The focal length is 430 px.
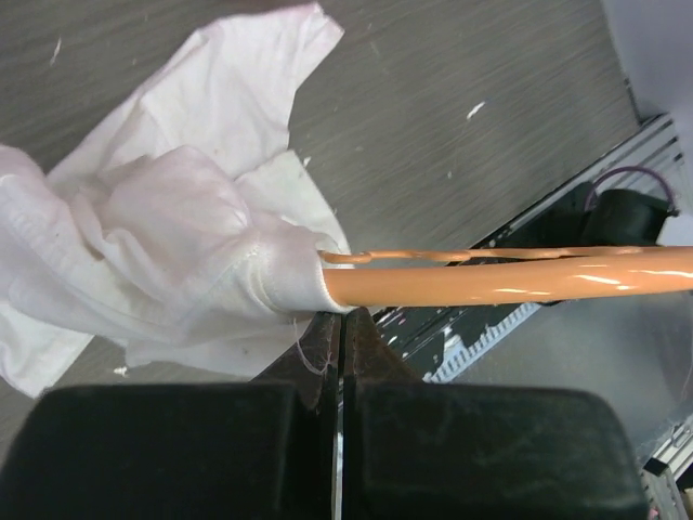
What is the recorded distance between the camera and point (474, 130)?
1.765 ft

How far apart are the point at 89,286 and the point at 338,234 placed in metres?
0.300

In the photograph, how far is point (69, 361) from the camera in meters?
0.383

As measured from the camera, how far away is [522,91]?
563mm

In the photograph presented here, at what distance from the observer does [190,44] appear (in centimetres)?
40.1

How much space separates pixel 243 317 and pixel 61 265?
0.393 ft

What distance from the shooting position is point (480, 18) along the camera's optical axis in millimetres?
529

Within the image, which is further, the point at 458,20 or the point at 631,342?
the point at 631,342

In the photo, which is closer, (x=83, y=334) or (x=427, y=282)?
(x=427, y=282)

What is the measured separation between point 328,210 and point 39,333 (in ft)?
0.968

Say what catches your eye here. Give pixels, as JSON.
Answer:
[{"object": "t-shirt", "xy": [164, 238]}]

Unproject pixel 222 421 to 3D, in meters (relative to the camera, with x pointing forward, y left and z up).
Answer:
(0.033, 0.010, -0.013)

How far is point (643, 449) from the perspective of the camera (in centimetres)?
71.3

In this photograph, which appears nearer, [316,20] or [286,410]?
[286,410]

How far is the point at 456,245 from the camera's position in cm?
54.0

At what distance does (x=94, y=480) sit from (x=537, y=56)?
671 millimetres

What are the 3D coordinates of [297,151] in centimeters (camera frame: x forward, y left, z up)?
(45.4, 5.3, 11.8)

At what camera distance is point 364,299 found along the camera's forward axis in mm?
125
